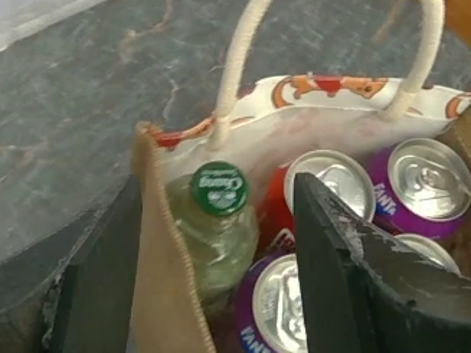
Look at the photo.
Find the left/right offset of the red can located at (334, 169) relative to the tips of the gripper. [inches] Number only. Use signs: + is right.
2.7
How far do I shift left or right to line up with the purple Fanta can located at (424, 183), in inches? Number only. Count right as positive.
4.9
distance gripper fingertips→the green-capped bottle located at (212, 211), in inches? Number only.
4.0
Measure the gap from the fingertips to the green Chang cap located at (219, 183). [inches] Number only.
4.1
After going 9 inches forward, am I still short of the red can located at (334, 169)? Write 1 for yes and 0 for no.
0
